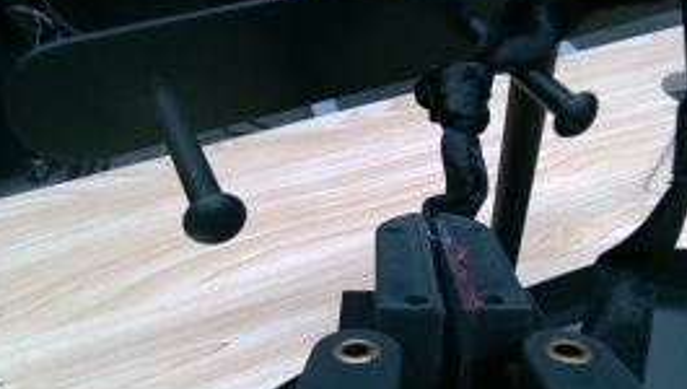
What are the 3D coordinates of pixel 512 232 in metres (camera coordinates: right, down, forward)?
(0.059, 0.013, 0.194)

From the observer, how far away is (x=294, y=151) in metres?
0.402

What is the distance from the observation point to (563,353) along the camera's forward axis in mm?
70

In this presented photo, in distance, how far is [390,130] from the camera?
1.340 ft

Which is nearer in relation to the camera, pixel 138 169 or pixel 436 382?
pixel 436 382

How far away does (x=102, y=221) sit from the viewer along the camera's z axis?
366 mm

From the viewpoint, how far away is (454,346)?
0.264ft

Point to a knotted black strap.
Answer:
(460, 115)

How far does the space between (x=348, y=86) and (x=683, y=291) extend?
9.49 inches

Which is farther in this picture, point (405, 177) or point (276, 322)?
point (405, 177)

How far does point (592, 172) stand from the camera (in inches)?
13.98

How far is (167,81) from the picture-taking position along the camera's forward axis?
0.106 metres

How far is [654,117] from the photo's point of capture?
15.37 inches

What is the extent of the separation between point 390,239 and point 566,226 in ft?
0.844

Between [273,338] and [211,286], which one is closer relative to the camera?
[273,338]

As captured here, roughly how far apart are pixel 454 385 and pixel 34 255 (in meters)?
0.337

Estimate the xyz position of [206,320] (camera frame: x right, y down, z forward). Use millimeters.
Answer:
(-73, 67, 301)

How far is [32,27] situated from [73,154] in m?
1.594
